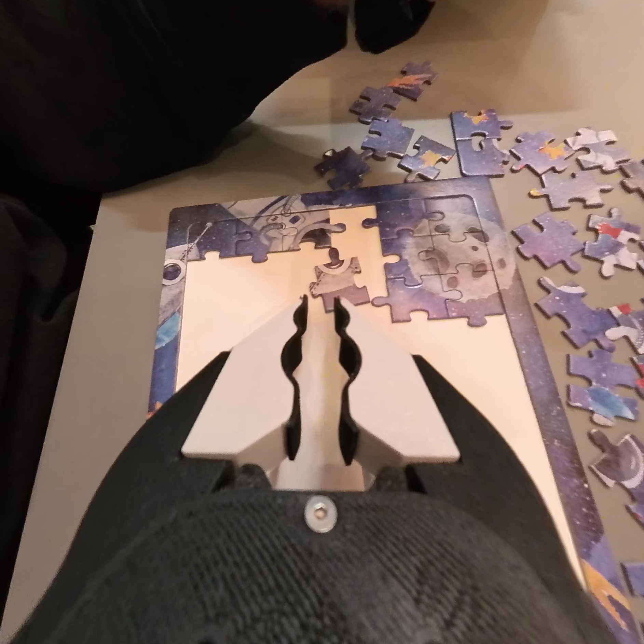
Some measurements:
Say the depth of the spot at (x=566, y=488). I need it in cm. Answer in JSON.
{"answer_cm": 12.6}
What's the straight distance from the spot at (x=75, y=86) over to the spot at (x=81, y=174) (cm)? Answer in JSON.
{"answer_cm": 5.1}
Is distance camera to the spot at (x=272, y=418) smaller than 17 cm? Answer in JSON.
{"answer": true}
Which sits in front relative to the camera, the spot at (x=244, y=498) or the spot at (x=97, y=367)? Answer in JSON.
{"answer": "spot at (x=244, y=498)"}
